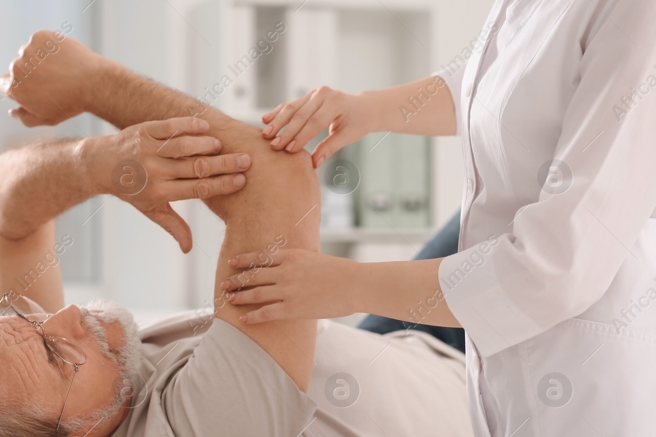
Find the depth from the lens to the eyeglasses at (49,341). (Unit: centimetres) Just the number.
109.3
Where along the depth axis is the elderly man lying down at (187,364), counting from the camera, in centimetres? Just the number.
110.5
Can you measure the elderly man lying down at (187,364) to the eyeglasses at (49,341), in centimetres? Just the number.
14.8
